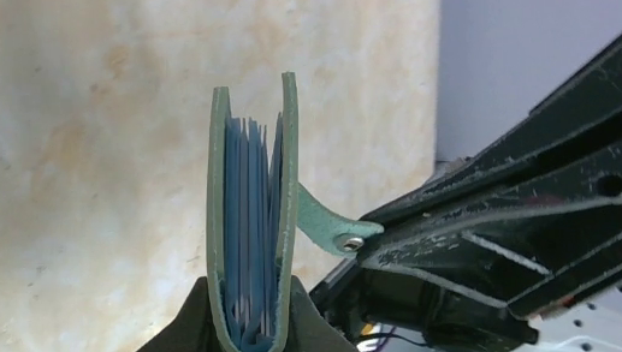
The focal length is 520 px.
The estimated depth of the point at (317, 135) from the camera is 16 inches.
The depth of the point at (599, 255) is 8 inches.
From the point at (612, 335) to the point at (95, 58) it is 17 inches.
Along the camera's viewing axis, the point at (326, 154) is 17 inches out.
